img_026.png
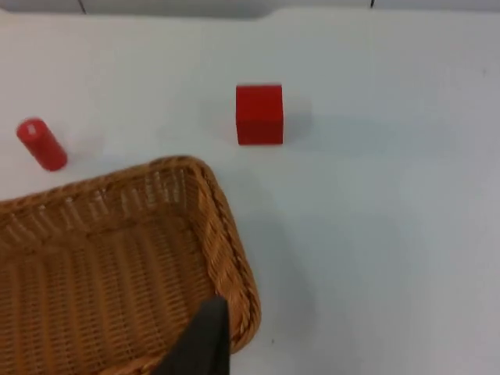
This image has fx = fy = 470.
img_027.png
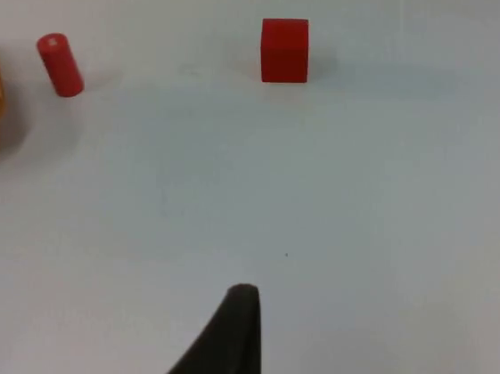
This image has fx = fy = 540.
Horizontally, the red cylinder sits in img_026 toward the left.
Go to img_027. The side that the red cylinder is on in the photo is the left.
